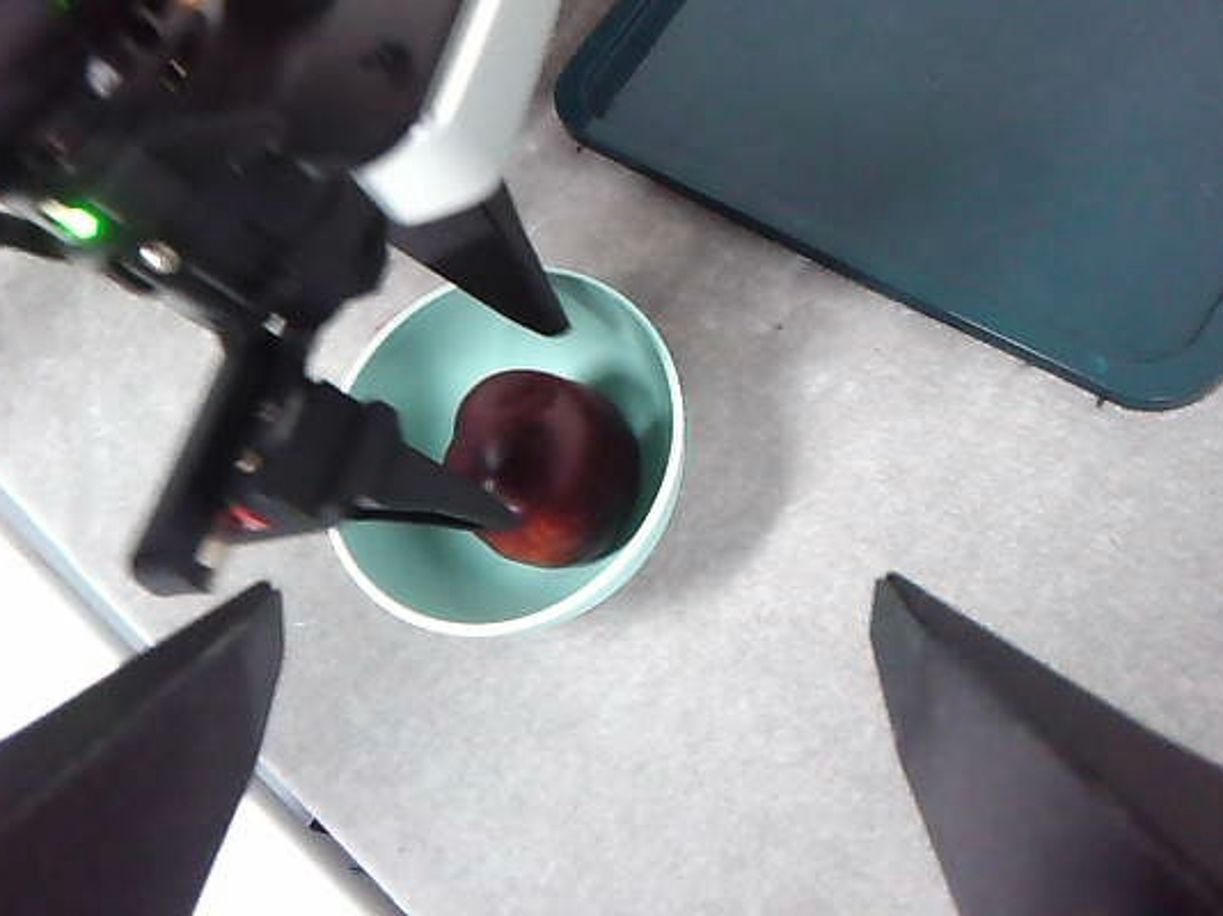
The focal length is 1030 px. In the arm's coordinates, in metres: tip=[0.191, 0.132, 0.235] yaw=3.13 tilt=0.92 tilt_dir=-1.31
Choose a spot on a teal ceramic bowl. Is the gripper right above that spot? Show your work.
Teal ceramic bowl: at (429, 573)
Spot straight below the gripper: (822, 800)
Error right in the picture ≈ -0.114 m
Error up in the picture ≈ 0.068 m
Picture right, in the arm's axes = (cos(yaw), sin(yaw)) = (cos(3.13), sin(3.13)) = (-1.000, 0.012)
Picture up, in the arm's axes = (-sin(yaw), cos(yaw)) = (-0.012, -1.000)
Move = error right × picture right + error up × picture up = -0.114 × (-1.000, 0.012) + 0.068 × (-0.012, -1.000) = (0.113, -0.069) m
New position = tip + move = (0.191, 0.132) + (0.113, -0.069) = (0.304, 0.063) m
Length of the move = √(0.113² + (-0.069)²) = 0.132 m
Lined up (within 0.02 m)? 0.132 ≥ 0.02, so no
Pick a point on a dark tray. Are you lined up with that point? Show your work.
Dark tray: at (1008, 113)
Spot straight below the gripper: (822, 800)
Error right in the picture ≈ 0.091 m
Error up in the picture ≈ 0.223 m
Picture right, in the arm's axes = (cos(yaw), sin(yaw)) = (cos(3.13), sin(3.13)) = (-1.000, 0.012)
Picture up, in the arm's axes = (-sin(yaw), cos(yaw)) = (-0.012, -1.000)
Move = error right × picture right + error up × picture up = 0.091 × (-1.000, 0.012) + 0.223 × (-0.012, -1.000) = (-0.094, -0.222) m
New position = tip + move = (0.191, 0.132) + (-0.094, -0.222) = (0.097, -0.090) m
Length of the move = √((-0.094)² + (-0.222)²) = 0.241 m
Lined up (within 0.02 m)? 0.241 ≥ 0.02, so no
